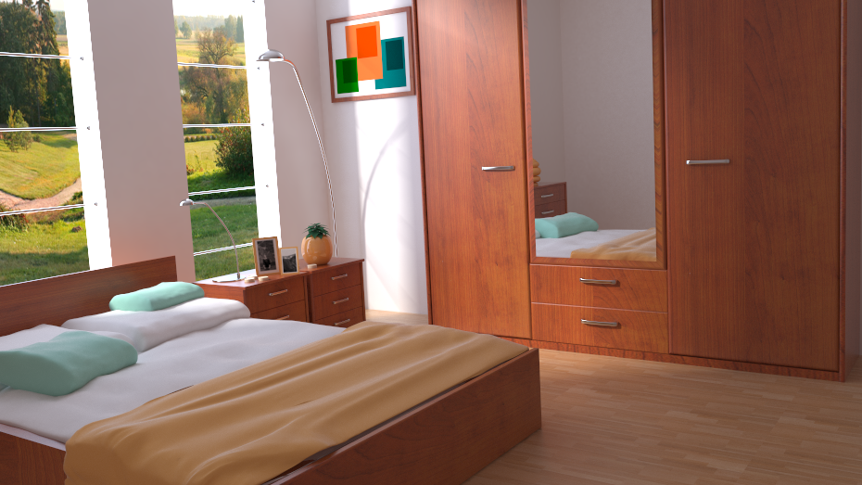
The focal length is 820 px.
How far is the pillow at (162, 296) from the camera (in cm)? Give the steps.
Endpoints: (110, 308), (199, 286)
Physical size ~ 41.5 cm
Size in pixels = sqrt((199 - 110)**2 + (308 - 286)**2) = 92 px
Distance = focal length * physical size / size in pixels = 820 * 41.5 / 92 = 369.9 cm
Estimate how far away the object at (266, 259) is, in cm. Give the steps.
Endpoints: (264, 237), (269, 275)
Physical size ~ 19.6 cm
Size in pixels = sqrt((269 - 264)**2 + (275 - 237)**2) = 38 px
Distance = focal length * physical size / size in pixels = 820 * 19.6 / 38 = 422.9 cm
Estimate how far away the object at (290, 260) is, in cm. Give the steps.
Endpoints: (289, 247), (289, 274)
Physical size ~ 13.8 cm
Size in pixels = 274 - 247 = 27 px
Distance = focal length * physical size / size in pixels = 820 * 13.8 / 27 = 419.1 cm
